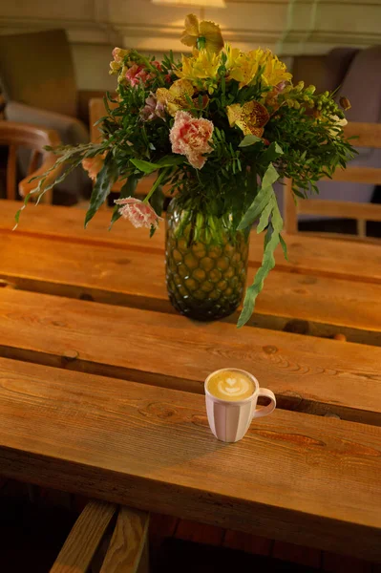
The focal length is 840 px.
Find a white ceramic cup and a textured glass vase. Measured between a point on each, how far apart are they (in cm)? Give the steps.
White ceramic cup: pixel (236, 410), depth ≈ 121.0 cm
Textured glass vase: pixel (204, 264), depth ≈ 149.5 cm
Difference in the image plane ≈ 22.1 cm
Depth difference = 149.5 − 121.0 = 28.5 cm
Total distance = √(difference in the image plane² + depth difference²) = √(22.1² + 28.5²) = 36.1 cm
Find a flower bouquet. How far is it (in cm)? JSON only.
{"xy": [208, 160], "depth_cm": 132.0}
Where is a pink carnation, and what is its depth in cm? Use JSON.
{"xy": [191, 137], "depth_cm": 124.7}
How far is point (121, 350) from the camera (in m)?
1.476
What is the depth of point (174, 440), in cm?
126.3
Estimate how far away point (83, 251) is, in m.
1.856
